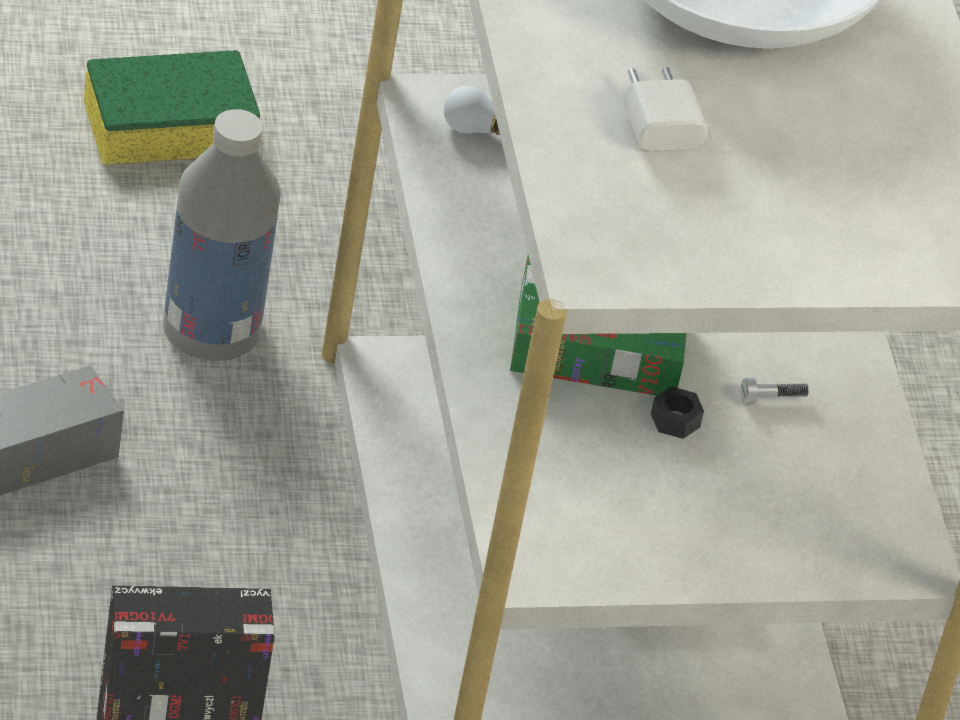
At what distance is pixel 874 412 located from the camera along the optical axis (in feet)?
8.30

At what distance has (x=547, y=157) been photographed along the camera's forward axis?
2.31 metres

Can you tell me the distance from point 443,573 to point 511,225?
23.8 cm

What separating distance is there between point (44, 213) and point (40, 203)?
0.033ft

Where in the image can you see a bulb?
(470, 111)

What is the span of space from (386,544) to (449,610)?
6.4cm

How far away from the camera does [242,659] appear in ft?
8.04

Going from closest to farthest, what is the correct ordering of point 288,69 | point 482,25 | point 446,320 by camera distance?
point 482,25 < point 446,320 < point 288,69

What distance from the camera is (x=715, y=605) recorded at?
2404mm

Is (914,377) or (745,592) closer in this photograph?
(745,592)

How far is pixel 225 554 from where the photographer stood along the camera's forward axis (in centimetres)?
271.2

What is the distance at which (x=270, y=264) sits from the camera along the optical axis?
110.74 inches

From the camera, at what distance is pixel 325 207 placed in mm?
2956

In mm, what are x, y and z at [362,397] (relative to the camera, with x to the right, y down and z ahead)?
(-75, 24, 2804)

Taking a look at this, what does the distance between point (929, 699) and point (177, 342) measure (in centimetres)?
60.8

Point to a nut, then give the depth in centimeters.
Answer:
[678,404], 250.4 centimeters

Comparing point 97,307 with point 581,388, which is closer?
point 581,388

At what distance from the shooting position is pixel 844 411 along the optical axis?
99.50 inches

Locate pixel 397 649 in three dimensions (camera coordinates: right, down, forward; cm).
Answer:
(-5.0, 17.6, 265.1)
